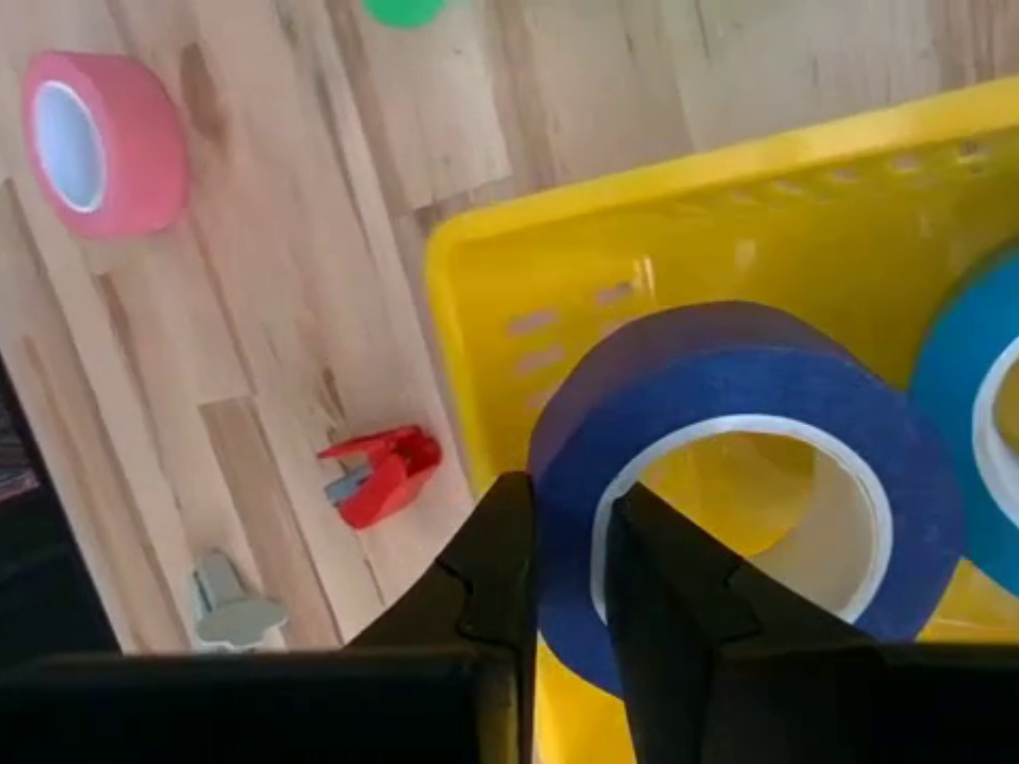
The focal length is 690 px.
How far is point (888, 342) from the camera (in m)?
0.131
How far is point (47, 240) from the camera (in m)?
0.315
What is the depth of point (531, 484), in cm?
10.1
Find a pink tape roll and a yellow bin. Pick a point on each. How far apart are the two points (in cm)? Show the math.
Pink tape roll: pixel (102, 119), depth ≈ 22.6 cm
Yellow bin: pixel (828, 221), depth ≈ 12.9 cm
Difference across the image ≈ 20.3 cm
Depth difference = 22.6 − 12.9 = 9.7 cm
Total distance = √(difference across the image² + depth difference²) = √(20.3² + 9.7²) = 22.5 cm
